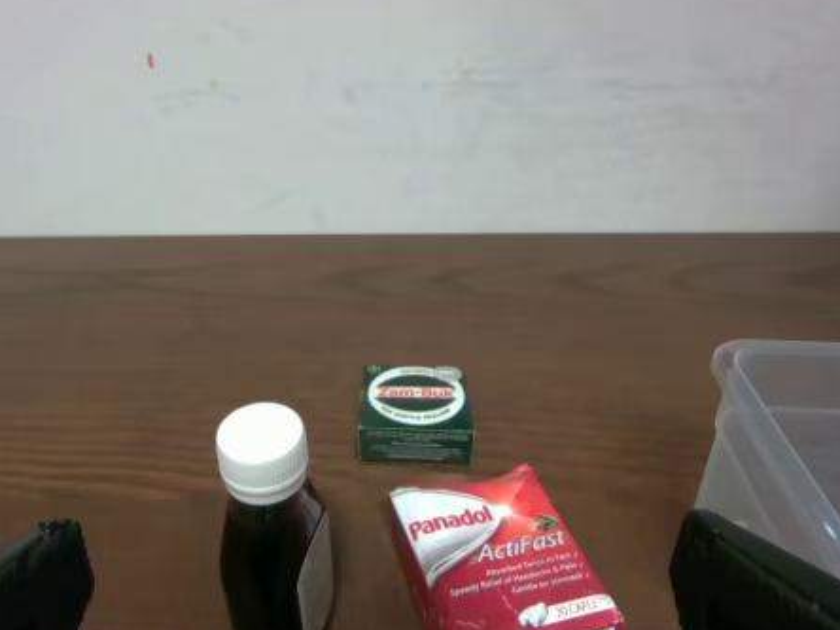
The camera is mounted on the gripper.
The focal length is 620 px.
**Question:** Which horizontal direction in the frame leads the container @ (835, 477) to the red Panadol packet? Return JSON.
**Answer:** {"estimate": "left"}

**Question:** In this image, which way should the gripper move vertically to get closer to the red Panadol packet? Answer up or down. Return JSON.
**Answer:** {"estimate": "down"}

